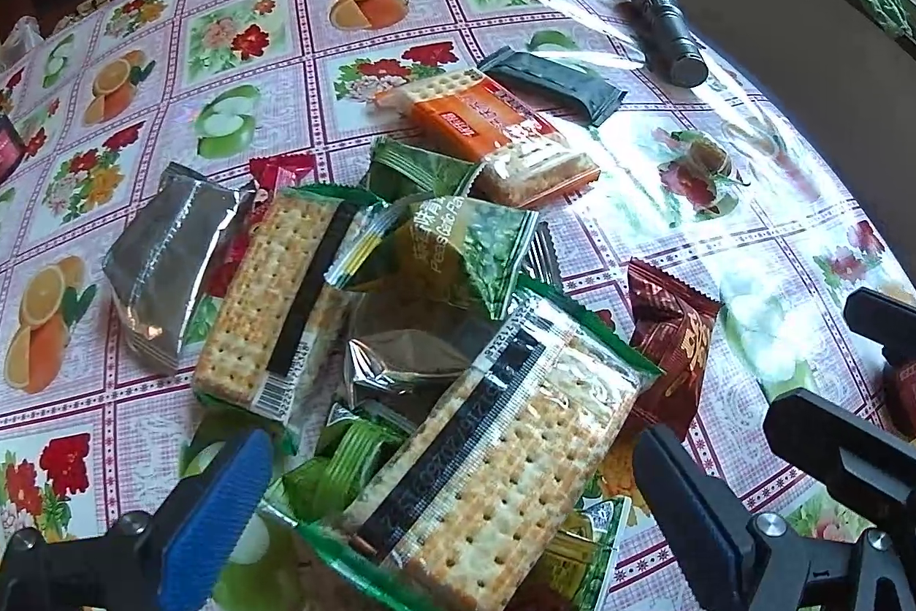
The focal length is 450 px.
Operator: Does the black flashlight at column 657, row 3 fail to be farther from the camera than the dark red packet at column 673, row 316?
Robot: No.
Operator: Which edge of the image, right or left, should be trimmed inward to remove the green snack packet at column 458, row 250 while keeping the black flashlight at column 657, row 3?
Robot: Left.
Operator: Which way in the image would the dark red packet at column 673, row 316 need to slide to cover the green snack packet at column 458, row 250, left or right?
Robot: Left.
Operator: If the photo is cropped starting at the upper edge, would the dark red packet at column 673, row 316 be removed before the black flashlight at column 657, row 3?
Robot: No.
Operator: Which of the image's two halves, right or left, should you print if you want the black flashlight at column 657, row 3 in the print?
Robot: Right.
